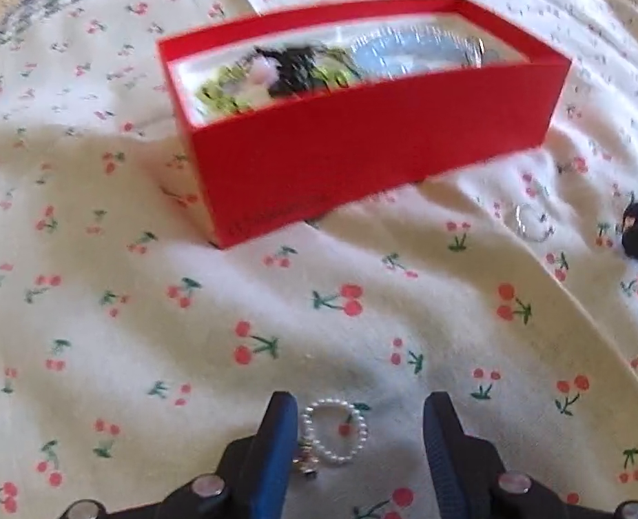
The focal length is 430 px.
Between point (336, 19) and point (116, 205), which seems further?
point (336, 19)

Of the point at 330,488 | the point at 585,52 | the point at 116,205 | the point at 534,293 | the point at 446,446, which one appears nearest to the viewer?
the point at 446,446

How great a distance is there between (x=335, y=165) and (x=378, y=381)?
0.08 metres

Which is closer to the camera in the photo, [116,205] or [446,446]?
[446,446]

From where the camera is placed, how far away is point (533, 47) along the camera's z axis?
0.18 metres

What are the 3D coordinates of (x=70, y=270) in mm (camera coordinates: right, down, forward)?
(-106, 2, 159)

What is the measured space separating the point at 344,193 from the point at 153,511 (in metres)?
0.13

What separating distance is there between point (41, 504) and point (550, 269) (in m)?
0.22

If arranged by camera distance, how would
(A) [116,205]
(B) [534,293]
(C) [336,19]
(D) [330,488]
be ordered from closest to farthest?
(D) [330,488] < (B) [534,293] < (A) [116,205] < (C) [336,19]

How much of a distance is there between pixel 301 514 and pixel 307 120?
0.403ft

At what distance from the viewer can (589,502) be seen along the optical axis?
0.327 feet

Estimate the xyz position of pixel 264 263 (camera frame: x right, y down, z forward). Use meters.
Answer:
(-0.020, 0.001, 0.157)

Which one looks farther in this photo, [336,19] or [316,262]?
[336,19]

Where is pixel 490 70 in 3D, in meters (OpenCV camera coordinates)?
(0.067, -0.078, 0.150)

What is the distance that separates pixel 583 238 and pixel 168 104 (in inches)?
8.94

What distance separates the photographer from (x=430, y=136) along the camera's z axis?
166 mm

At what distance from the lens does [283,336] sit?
5.49 inches

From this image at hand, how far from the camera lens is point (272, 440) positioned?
0.09 m

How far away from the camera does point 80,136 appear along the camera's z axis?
189mm

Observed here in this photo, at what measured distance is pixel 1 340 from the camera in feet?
0.47

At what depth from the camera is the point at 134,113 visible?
0.22m

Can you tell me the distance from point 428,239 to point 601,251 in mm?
83

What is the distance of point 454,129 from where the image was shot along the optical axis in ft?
0.55
